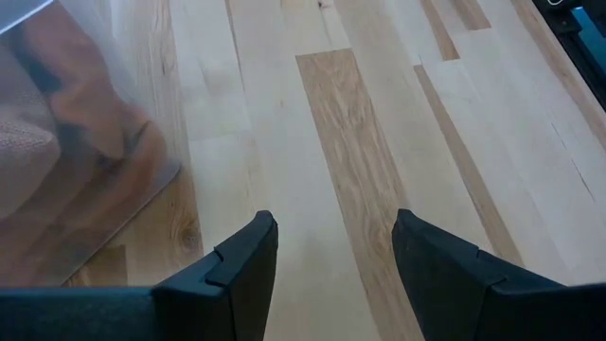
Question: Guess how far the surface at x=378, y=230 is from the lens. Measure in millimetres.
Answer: 197 mm

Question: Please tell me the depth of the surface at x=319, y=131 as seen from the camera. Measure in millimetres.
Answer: 218 mm

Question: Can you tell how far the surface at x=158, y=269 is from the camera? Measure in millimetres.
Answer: 178 mm

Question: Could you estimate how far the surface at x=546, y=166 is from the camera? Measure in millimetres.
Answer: 223 mm

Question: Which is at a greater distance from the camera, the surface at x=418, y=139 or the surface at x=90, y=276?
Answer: the surface at x=418, y=139

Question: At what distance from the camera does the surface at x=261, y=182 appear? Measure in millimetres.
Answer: 202 mm

